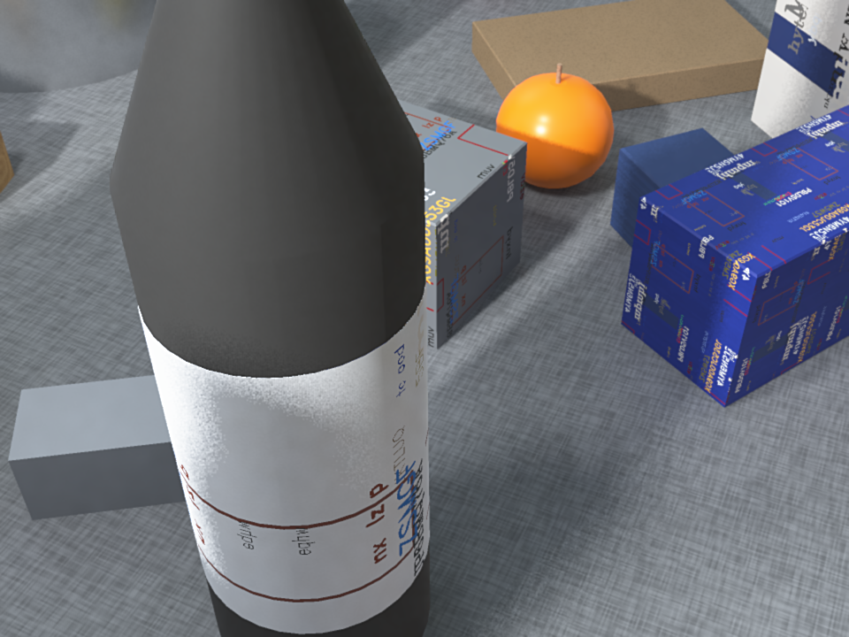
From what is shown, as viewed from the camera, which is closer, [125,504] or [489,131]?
[125,504]

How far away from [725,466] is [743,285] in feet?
0.243

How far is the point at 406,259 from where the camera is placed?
0.844ft

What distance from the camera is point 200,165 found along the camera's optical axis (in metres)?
0.227

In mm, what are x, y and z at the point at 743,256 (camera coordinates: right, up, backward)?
(124, 24, -414)

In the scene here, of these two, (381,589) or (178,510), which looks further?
(178,510)

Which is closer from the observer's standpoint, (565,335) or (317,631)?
(317,631)

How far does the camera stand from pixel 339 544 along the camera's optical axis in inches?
11.89

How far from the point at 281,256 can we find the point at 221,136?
28 millimetres

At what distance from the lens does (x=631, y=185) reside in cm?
51.8

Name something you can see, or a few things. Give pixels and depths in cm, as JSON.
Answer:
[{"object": "box", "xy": [628, 49], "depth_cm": 64.7}]

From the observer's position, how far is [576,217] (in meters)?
0.556

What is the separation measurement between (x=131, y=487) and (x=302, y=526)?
13.9 centimetres

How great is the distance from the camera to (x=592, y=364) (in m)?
0.474

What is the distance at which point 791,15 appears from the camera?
56.8 cm

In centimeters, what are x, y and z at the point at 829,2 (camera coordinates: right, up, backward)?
(20.4, 15.9, -53.8)

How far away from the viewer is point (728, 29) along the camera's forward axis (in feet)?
2.183

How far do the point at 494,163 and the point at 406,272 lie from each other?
22.0cm
